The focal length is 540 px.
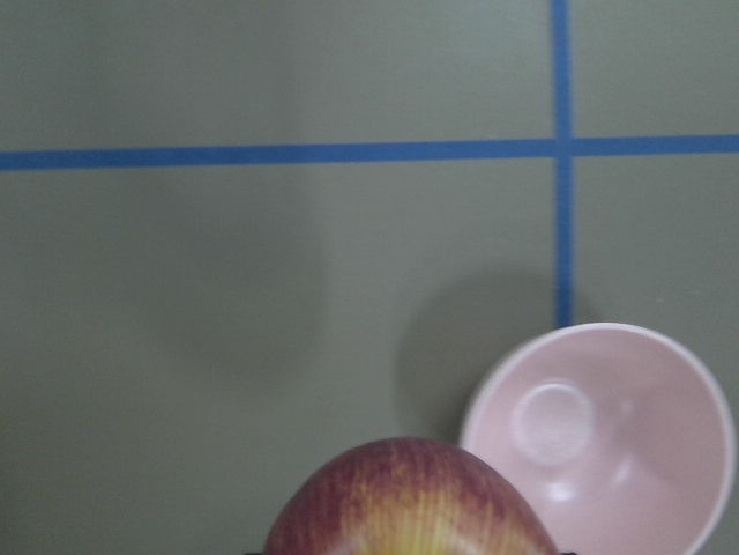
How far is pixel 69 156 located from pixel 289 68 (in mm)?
125

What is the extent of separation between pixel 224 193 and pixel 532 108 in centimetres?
17.3

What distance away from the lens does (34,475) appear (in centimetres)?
28.6

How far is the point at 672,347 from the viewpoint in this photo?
254mm

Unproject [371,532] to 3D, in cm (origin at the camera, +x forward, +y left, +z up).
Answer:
(12.7, 0.0, -6.0)

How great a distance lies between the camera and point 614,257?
0.296 meters

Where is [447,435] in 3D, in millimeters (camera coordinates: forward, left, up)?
(294, -43, -85)

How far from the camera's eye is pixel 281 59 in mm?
286

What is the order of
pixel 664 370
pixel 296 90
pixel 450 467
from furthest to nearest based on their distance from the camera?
pixel 296 90, pixel 664 370, pixel 450 467

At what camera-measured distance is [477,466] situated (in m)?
0.143

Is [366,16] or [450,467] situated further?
[366,16]

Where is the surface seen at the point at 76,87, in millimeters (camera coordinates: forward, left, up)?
(282, 155, 102)

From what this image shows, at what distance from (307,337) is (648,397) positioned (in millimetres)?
180

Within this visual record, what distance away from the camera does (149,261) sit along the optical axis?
28.5 centimetres

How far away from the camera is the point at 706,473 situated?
0.262 metres

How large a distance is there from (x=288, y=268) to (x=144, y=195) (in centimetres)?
8.5

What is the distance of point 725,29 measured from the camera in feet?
0.966

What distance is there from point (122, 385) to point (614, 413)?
0.867ft

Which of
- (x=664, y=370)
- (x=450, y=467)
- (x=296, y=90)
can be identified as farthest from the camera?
(x=296, y=90)

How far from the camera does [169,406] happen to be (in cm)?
28.8

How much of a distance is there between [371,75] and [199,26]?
0.095m

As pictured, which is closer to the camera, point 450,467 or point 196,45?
point 450,467

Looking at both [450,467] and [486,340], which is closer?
[450,467]
